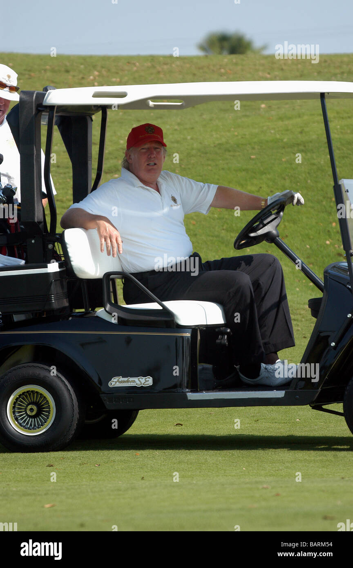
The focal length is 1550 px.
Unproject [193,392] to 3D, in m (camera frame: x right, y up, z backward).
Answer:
(0.09, -0.58, -8.33)

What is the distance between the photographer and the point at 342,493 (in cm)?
618

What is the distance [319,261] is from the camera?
28.7 m

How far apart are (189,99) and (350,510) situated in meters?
4.36

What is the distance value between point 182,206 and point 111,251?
1323 mm

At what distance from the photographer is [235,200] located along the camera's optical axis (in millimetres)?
10039

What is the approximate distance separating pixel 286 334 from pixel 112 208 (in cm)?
126

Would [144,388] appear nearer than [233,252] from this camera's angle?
Yes

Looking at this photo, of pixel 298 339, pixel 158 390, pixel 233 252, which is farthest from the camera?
pixel 233 252

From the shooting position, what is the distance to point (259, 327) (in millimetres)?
8797

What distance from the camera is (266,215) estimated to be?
28.9 feet

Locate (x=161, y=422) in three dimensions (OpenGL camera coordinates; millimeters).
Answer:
(-106, -988, -11039)

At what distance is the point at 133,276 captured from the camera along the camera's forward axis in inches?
352

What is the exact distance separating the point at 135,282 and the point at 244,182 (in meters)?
27.2

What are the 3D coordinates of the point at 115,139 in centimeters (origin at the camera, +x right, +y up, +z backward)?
(-168, 397, -4253)

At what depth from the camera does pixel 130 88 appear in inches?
335

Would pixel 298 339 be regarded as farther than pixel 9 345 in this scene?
Yes

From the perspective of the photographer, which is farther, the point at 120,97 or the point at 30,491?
the point at 120,97

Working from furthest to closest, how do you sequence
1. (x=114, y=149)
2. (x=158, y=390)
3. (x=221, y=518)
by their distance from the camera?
(x=114, y=149)
(x=158, y=390)
(x=221, y=518)

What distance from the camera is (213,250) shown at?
29.3 meters

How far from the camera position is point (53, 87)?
9.20 meters

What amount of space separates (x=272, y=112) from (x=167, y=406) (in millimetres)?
41038

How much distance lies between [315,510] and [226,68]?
5662 centimetres
